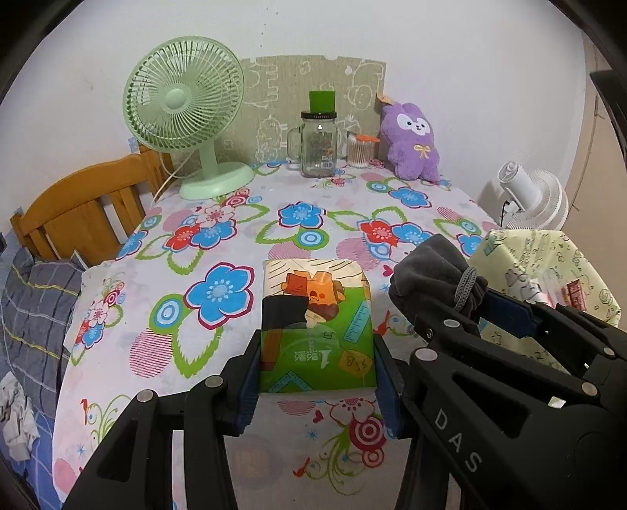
Does the green printed tissue pack fit in 2.3cm of space side to side? Return a boolean. Answer: False
The green printed tissue pack or the purple plush toy: which one is farther away from the camera? Answer: The purple plush toy
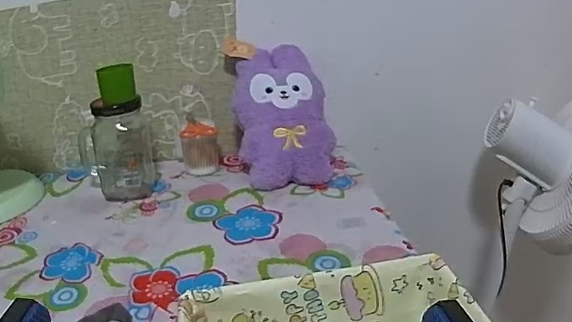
Does the purple plush rabbit fit in 20cm of space side to side? Return a boolean. Answer: True
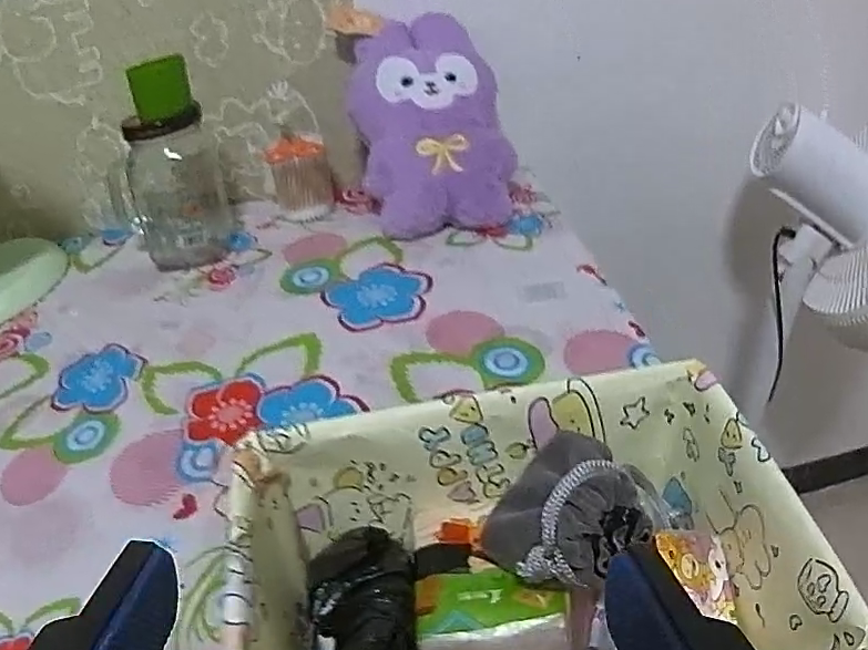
Does the purple plush bunny fit in 30cm of space side to side? Return a boolean. Answer: True
